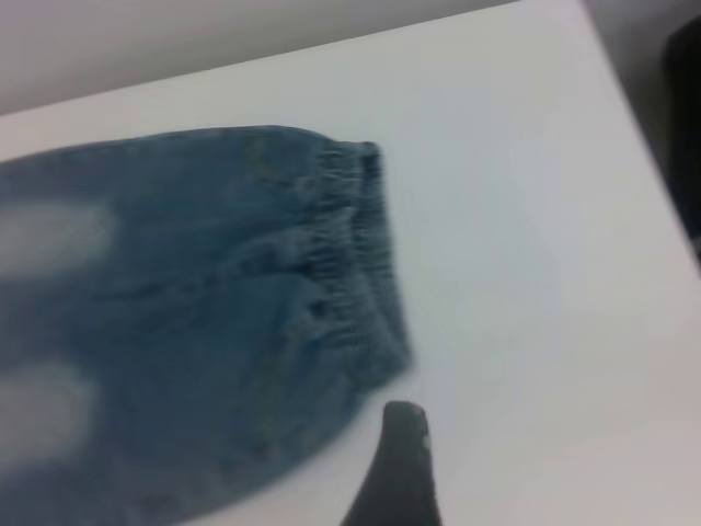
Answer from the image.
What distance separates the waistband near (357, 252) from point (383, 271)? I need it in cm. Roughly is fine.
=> roughly 3 cm
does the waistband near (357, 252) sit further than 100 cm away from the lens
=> no
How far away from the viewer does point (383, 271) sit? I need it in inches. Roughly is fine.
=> roughly 21 in
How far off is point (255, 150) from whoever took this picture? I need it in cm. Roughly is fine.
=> roughly 64 cm
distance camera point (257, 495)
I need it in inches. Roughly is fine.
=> roughly 19 in
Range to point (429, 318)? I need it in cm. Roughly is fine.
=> roughly 52 cm
